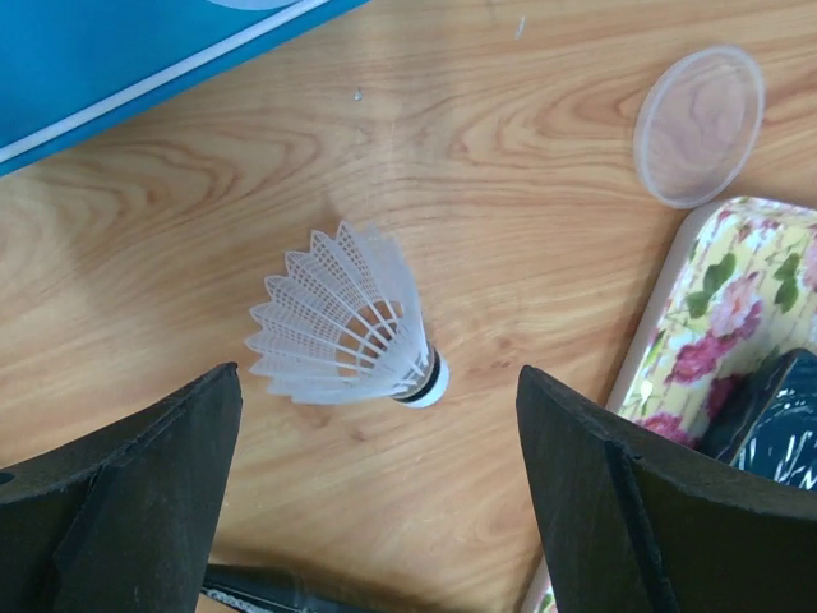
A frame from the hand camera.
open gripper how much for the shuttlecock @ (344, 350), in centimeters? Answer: Close to 6.3 centimeters.
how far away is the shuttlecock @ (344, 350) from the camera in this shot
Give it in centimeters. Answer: 20.9 centimeters, roughly.
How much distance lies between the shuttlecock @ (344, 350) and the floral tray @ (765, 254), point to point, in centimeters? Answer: Estimated: 23.5 centimeters.
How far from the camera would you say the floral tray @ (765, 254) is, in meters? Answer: Somewhere near 0.288 meters.
